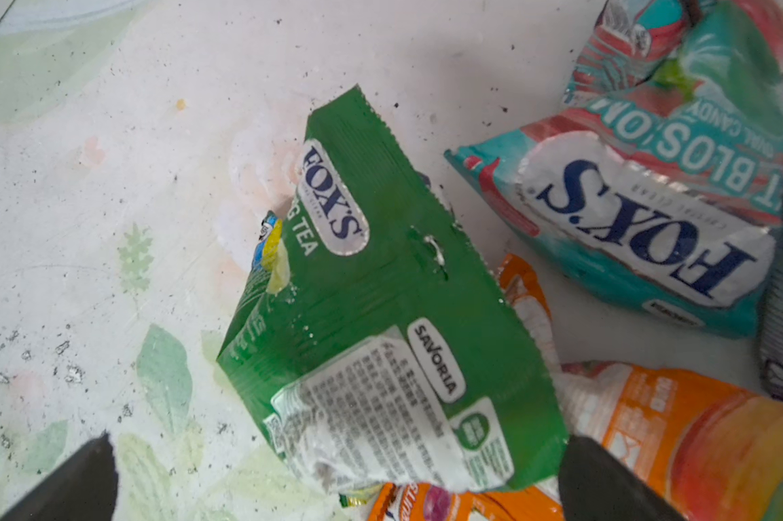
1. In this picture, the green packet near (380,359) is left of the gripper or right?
Right.
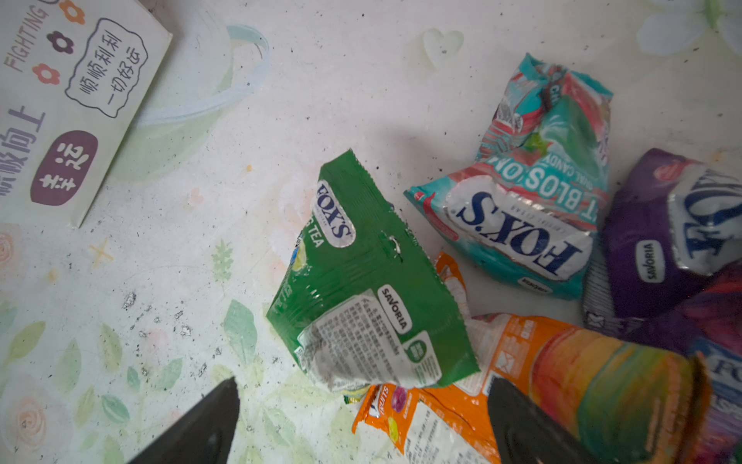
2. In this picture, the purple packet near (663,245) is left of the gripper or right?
Right.
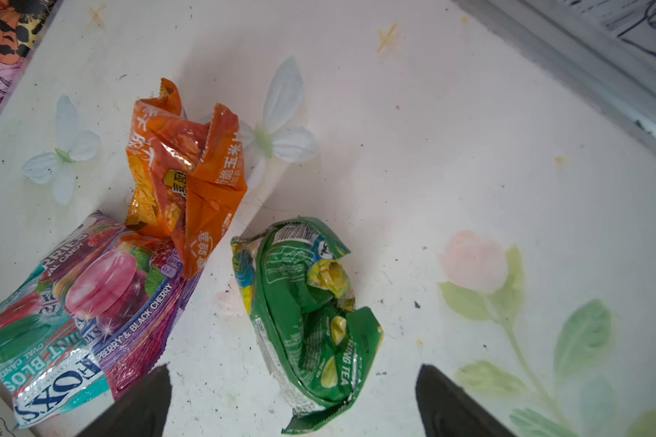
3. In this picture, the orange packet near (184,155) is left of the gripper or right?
Left.
